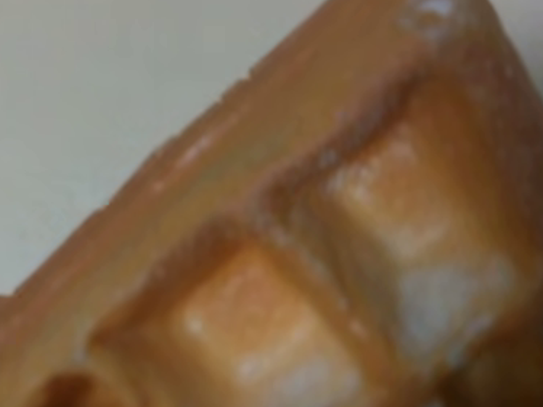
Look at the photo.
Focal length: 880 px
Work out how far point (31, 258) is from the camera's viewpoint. 29.3 cm.
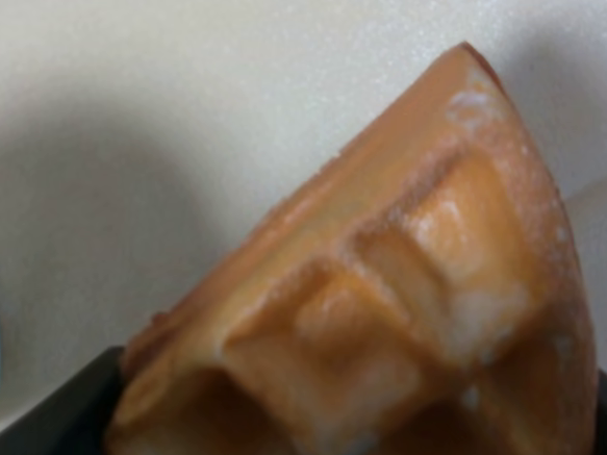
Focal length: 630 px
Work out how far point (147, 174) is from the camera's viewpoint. 15.1 cm.
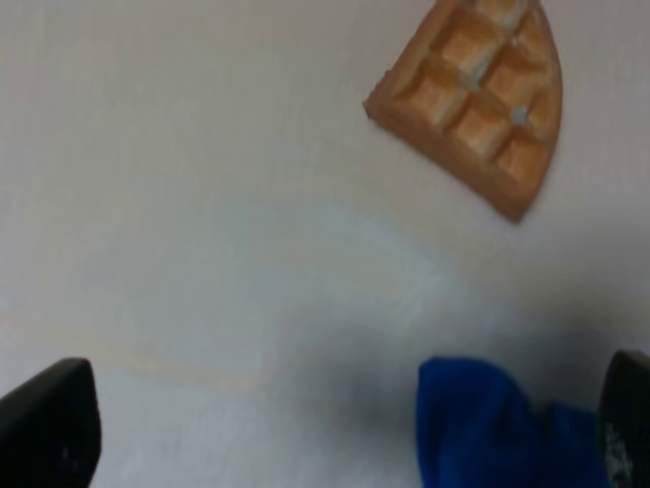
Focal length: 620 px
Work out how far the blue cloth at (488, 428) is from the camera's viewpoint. 27.5 cm.
